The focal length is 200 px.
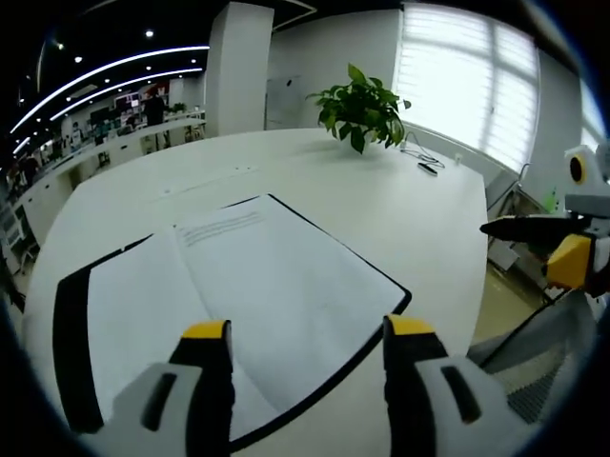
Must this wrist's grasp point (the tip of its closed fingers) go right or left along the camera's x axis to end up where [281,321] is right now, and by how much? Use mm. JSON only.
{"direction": "left", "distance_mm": 27}

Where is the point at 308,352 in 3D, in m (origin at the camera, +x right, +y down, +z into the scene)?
(0.001, 0.108, 0.149)

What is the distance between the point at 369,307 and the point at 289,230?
0.513 ft

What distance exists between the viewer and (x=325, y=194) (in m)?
0.420

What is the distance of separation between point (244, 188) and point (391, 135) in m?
0.657

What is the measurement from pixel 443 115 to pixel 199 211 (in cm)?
237.8

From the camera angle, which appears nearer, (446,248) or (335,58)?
(446,248)

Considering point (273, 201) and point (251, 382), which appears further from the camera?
point (273, 201)

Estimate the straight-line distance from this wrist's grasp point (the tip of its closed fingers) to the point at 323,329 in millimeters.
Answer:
65

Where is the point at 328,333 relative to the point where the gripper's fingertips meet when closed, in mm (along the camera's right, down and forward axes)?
(16, 39, 50)

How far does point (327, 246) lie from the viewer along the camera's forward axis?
0.269 m

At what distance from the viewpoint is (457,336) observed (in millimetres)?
164

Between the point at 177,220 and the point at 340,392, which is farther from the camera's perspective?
the point at 177,220

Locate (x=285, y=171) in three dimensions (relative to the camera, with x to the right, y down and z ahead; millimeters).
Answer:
(-57, -149, 516)

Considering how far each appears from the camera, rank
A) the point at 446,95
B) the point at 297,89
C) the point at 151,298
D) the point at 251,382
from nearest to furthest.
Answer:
the point at 251,382, the point at 151,298, the point at 446,95, the point at 297,89

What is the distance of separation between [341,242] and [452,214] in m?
0.355

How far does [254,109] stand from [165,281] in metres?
2.970

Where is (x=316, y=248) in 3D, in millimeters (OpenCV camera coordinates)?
(13, 27, 263)

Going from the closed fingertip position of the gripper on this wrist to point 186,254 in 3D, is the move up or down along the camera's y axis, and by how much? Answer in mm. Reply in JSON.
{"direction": "up", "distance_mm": 23}

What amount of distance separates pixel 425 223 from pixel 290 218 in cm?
28.0

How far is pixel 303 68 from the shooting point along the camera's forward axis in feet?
8.096

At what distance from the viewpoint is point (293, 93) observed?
270.1 cm

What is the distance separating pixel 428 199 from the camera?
18.87 inches

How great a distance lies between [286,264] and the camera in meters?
0.237

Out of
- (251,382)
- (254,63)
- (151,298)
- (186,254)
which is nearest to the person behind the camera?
(251,382)

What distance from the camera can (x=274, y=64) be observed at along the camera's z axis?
2.801 m

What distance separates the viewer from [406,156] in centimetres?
91.0
